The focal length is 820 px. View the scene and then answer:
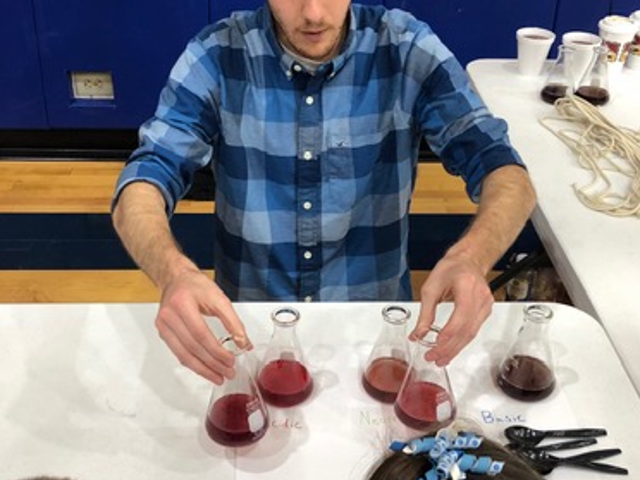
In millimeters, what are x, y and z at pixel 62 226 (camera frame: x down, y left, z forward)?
(-50, 934, 2929)

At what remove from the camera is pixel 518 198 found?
54.0 inches

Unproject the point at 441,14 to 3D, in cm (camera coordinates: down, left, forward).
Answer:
(-87, -47, 315)

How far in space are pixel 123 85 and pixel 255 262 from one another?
1.86m

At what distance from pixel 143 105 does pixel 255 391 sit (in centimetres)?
239

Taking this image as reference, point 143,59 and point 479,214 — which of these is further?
point 143,59

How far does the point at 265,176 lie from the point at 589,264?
0.61 metres

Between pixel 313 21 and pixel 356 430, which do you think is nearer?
pixel 356 430

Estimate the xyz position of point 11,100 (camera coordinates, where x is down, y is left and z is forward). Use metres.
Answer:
(-0.56, 1.25, 3.24)

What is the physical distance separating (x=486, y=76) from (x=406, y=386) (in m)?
1.32

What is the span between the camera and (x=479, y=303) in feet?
3.63

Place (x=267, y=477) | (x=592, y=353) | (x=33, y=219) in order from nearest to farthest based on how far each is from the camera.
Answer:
(x=267, y=477)
(x=592, y=353)
(x=33, y=219)

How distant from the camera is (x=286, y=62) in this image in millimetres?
1473

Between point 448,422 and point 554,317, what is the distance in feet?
1.06

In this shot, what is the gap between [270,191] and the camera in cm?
156

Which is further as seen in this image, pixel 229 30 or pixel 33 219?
pixel 33 219

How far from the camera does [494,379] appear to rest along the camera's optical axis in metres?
1.20

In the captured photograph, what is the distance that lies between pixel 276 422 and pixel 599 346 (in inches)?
20.3

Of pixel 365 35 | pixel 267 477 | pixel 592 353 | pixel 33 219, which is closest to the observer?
pixel 267 477

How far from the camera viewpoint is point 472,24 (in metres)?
3.18

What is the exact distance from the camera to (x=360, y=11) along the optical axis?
1528 mm

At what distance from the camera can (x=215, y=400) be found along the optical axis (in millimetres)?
1088

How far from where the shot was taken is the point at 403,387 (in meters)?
1.12
